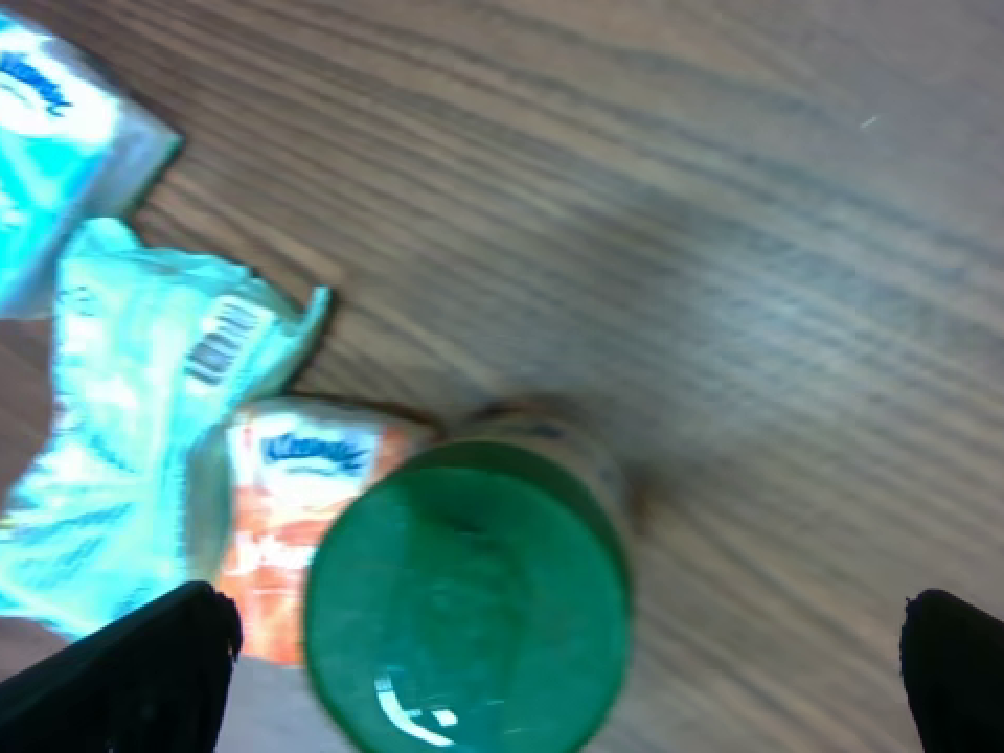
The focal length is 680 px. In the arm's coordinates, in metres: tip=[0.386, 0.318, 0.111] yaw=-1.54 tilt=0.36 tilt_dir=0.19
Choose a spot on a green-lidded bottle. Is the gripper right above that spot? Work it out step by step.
Green-lidded bottle: pixel (469, 595)
Going straight down, the gripper lands at: (591, 550)
Error right in the picture ≈ -0.022 m
Error up in the picture ≈ -0.009 m
Picture right, in the arm's axes = (cos(yaw), sin(yaw)) = (cos(-1.54), sin(-1.54)) = (0.031, -1.000)
Picture up, in the arm's axes = (-sin(yaw), cos(yaw)) = (1.000, 0.031)
Move = error right * picture right + error up * picture up = -0.022 * (0.031, -1.000) + (-0.009) * (1.000, 0.031) = (-0.010, 0.022) m
New position = tip + move = (0.386, 0.318) + (-0.010, 0.022) = (0.376, 0.340) m
Length of the move = sqrt((-0.010)^2 + 0.022^2) = 0.024 m
Lined up (within 0.02 m)? 0.024 >= 0.02, so no
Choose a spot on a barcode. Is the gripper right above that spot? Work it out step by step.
Barcode: pixel (237, 321)
Going straight down, the gripper lands at: (591, 550)
Error right in the picture ≈ -0.103 m
Error up in the picture ≈ 0.042 m
Picture right, in the arm's axes = (cos(yaw), sin(yaw)) = (cos(-1.54), sin(-1.54)) = (0.031, -1.000)
Picture up, in the arm's axes = (-sin(yaw), cos(yaw)) = (1.000, 0.031)
Move = error right * picture right + error up * picture up = -0.103 * (0.031, -1.000) + 0.042 * (1.000, 0.031) = (0.039, 0.104) m
New position = tip + move = (0.386, 0.318) + (0.039, 0.104) = (0.425, 0.422) m
Length of the move = sqrt(0.039^2 + 0.104^2) = 0.111 m
Lined up (within 0.02 m)? 0.111 >= 0.02, so no
